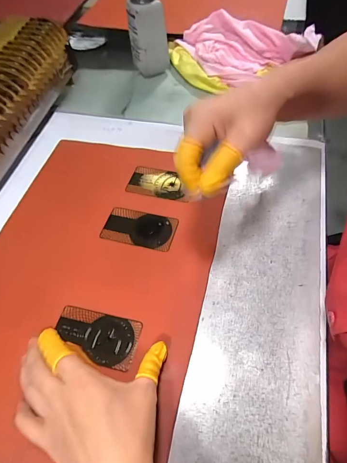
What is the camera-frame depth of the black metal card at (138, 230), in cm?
36.3
